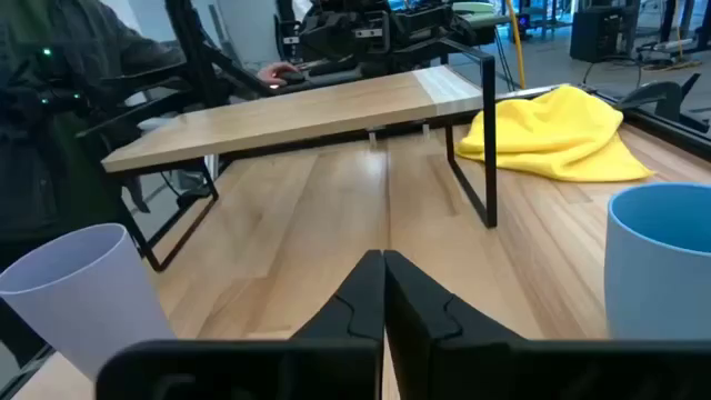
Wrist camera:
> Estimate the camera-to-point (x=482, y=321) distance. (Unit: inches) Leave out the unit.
2.6
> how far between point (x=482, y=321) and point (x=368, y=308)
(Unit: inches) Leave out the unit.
0.8
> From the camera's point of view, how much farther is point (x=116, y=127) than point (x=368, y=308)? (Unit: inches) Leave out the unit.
13.7
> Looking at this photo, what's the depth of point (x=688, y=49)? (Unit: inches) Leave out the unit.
142.4
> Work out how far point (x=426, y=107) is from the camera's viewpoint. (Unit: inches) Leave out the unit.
13.1
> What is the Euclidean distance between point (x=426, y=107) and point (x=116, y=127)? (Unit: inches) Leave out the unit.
13.9
